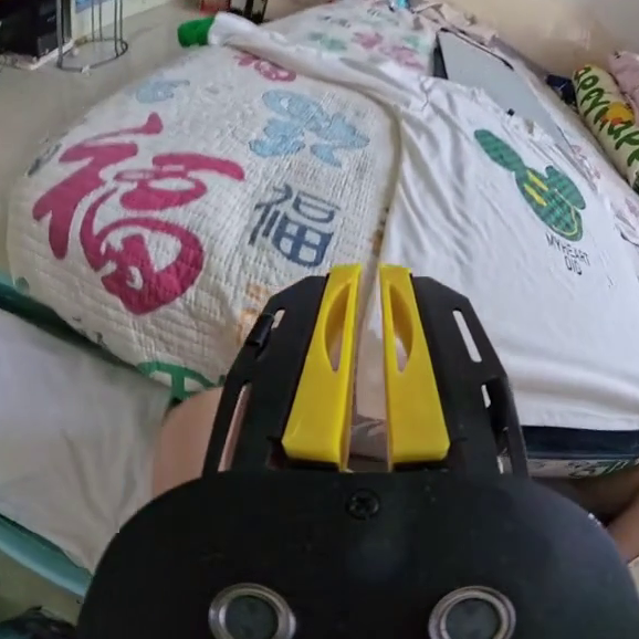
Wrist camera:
Checking: how far is pixel (240, 465) from my camera right now in cm? About 6.6cm.
I'd like to know how much farther pixel (423, 132) is than pixel (436, 530) from where the camera is. In cm, please. About 42.9cm.
what depth is pixel (211, 260) at
In cm, please. About 29.4cm.
Tell me the distance from the viewpoint to pixel (170, 226). In cm, please. About 28.7cm.
Give me the depth of pixel (379, 217). In cm, please. About 37.3cm.
please estimate depth for pixel (106, 181)
In cm, please. About 26.9cm.
